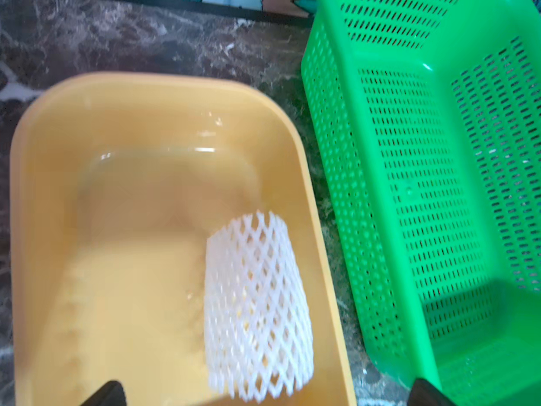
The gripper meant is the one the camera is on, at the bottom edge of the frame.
Question: Quick one: fingertip distance to the green basket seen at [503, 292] (centimeters)? Round it. Use a full sentence.
Answer: The straight-line distance between the gripper tips and the green basket is 35 cm.

Question: To get the tool pointing straight at the yellow tub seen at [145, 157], which way do I go and by how much (centimeters)? Round it. Use a full sentence.
Answer: The planar move that aligns the end effector with the yellow tub is 9 cm to the left and 3 cm up.

Question: Going 8 cm along the direction the fingers point: short of the yellow tub still?
Answer: yes

